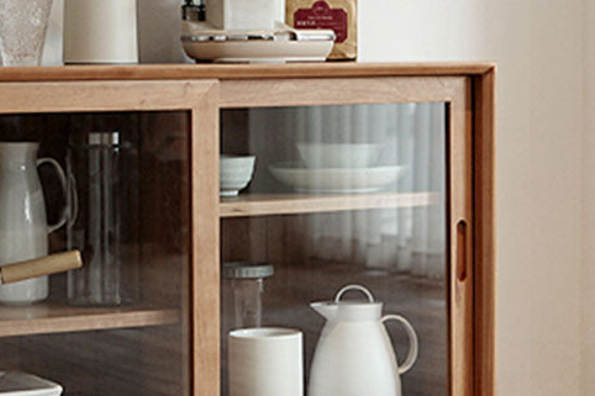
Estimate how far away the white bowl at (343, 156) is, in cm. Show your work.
Edge pixels: (298, 154), (379, 154)
True size ≈ 13.4 cm
Size in pixels = 379 − 298 = 81 px
Focal length ≈ 1490 px
Distance = focal length × true size ÷ size in pixels = 1490 × 13.4 ÷ 81 = 246.5 cm
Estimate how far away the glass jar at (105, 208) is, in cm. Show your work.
Edge pixels: (102, 129), (101, 307)
True size ≈ 27.4 cm
Size in pixels = √((102 − 101)² + (307 − 129)²) = 178 px
Distance = focal length × true size ÷ size in pixels = 1490 × 27.4 ÷ 178 = 229.4 cm
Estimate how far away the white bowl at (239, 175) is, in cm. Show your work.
Edge pixels: (235, 155), (235, 196)
True size ≈ 6.5 cm
Size in pixels = 196 − 155 = 41 px
Distance = focal length × true size ÷ size in pixels = 1490 × 6.5 ÷ 41 = 236.2 cm
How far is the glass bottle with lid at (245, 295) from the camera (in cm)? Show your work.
Edge pixels: (247, 263), (247, 328)
True size ≈ 10.5 cm
Size in pixels = 328 − 263 = 65 px
Distance = focal length × true size ÷ size in pixels = 1490 × 10.5 ÷ 65 = 240.7 cm
